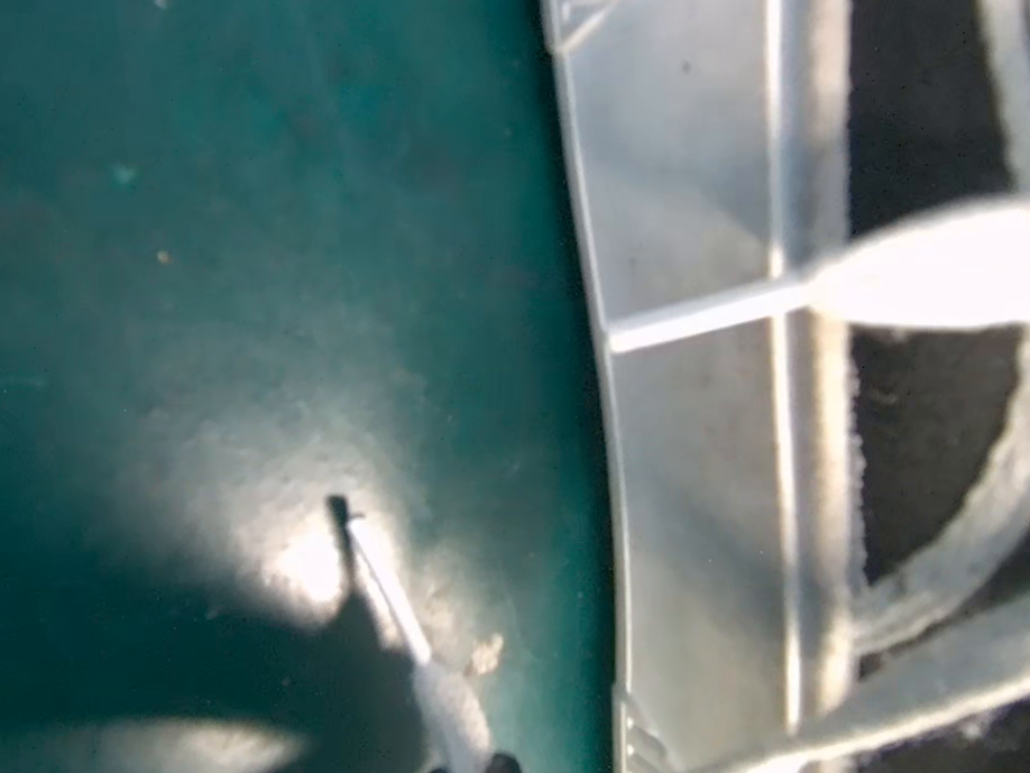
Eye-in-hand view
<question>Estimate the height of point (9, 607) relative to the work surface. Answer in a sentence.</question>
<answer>Measured up from the work surface, point (9, 607) is at 0.0in.</answer>
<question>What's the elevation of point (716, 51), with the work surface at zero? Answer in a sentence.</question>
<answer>Relative to the work surface, the height of point (716, 51) is 0.9in.</answer>
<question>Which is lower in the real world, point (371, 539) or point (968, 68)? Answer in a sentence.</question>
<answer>Of point (371, 539) and point (968, 68), point (371, 539) is lower.</answer>
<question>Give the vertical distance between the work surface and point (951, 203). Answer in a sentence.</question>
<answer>Relative to the work surface, the height of point (951, 203) is 1.6in.</answer>
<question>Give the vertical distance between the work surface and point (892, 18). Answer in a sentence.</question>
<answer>Measured up from the work surface, point (892, 18) is at 1.4in.</answer>
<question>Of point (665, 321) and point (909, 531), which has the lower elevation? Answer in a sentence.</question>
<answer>The one that's lower is point (665, 321).</answer>
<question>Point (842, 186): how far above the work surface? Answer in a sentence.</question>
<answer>Measured up from the work surface, point (842, 186) is at 1.3in.</answer>
